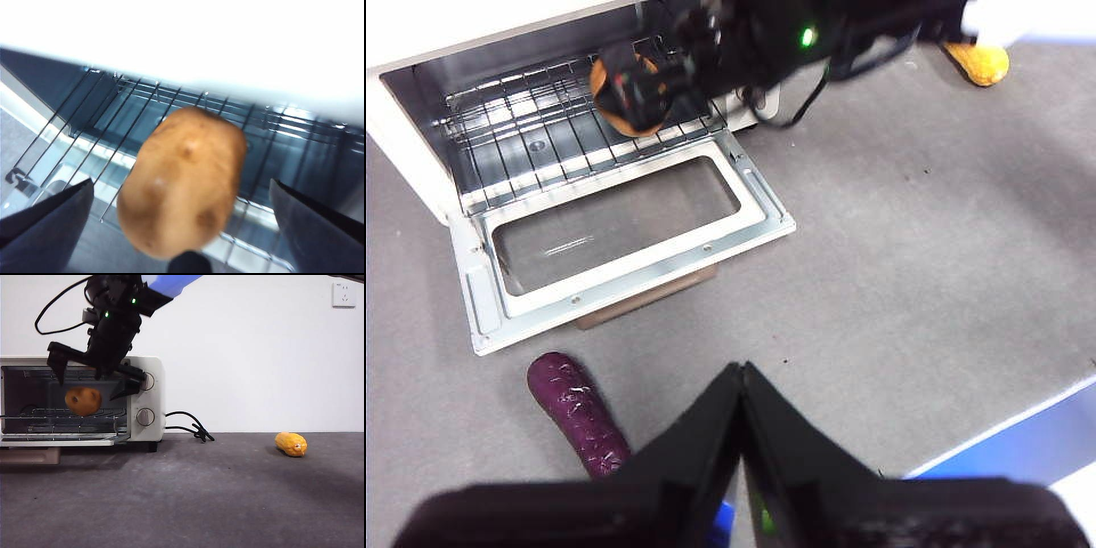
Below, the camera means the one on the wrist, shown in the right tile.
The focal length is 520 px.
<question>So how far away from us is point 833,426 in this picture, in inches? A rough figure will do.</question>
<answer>17</answer>
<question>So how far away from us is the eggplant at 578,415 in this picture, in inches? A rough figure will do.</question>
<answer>16</answer>
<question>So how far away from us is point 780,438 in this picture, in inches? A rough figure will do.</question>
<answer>4</answer>
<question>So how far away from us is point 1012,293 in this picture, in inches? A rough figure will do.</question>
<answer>19</answer>
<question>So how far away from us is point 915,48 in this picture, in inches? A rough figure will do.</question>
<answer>26</answer>
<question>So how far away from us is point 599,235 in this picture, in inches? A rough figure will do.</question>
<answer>21</answer>
